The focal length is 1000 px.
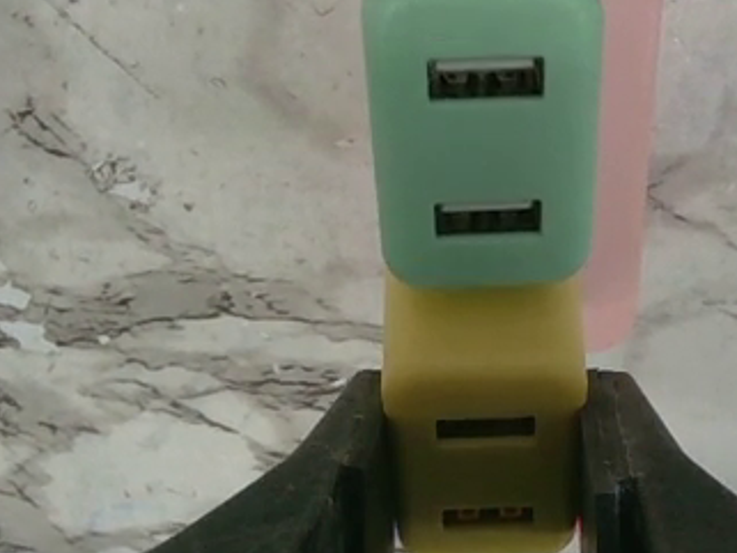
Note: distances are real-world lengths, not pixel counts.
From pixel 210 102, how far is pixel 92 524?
0.122m

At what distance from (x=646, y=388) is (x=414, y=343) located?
0.397ft

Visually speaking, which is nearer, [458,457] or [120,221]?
[458,457]

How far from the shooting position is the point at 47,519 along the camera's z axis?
0.850ft

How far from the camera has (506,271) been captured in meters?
0.120

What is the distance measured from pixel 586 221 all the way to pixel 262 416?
136 millimetres

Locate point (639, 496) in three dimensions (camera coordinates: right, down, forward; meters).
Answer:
(0.026, 0.021, 0.091)

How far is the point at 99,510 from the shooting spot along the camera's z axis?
0.257 m

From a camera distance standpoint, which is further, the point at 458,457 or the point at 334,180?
the point at 334,180

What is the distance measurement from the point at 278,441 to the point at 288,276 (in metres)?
0.048

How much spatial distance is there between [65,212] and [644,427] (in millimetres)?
132

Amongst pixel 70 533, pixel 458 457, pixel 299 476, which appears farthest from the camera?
pixel 70 533

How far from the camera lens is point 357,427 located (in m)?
0.119

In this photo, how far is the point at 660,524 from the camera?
8.4 centimetres

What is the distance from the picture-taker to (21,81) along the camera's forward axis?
18.9 centimetres

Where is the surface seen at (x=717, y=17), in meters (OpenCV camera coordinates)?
(0.064, -0.048, 0.175)

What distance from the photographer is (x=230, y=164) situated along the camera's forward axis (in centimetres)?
19.8

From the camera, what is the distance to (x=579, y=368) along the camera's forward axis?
0.403 feet

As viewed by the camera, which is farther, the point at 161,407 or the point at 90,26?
the point at 161,407

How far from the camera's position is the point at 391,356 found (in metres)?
0.127

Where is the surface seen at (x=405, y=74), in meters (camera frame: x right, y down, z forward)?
(0.004, -0.021, 0.105)

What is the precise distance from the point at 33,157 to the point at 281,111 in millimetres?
47

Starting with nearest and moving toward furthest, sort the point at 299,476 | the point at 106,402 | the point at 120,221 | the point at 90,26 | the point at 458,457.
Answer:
the point at 299,476 → the point at 458,457 → the point at 90,26 → the point at 120,221 → the point at 106,402
